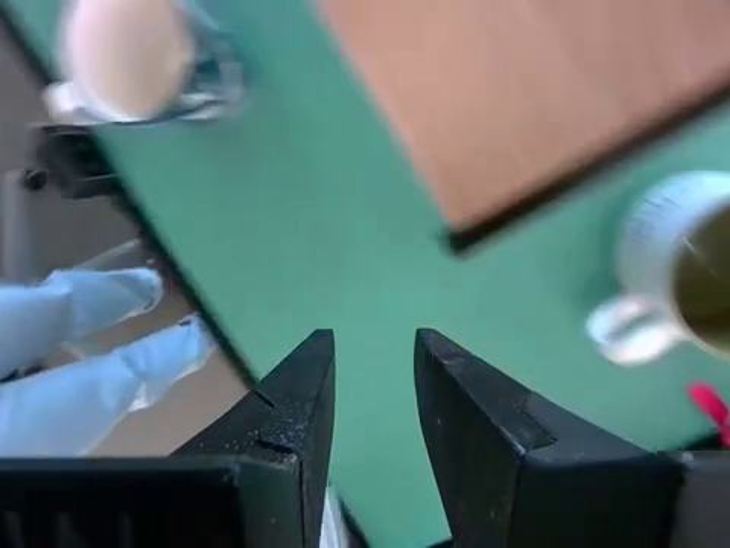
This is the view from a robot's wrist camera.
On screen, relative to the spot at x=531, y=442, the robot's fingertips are higher.
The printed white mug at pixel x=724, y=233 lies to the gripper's right.
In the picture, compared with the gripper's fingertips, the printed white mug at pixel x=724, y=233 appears higher.
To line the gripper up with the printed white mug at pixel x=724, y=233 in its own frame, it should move 0.24 metres right and 0.03 metres down.
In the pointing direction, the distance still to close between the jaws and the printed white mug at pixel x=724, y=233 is 0.20 metres.
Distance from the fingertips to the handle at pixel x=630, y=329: 0.24 metres.
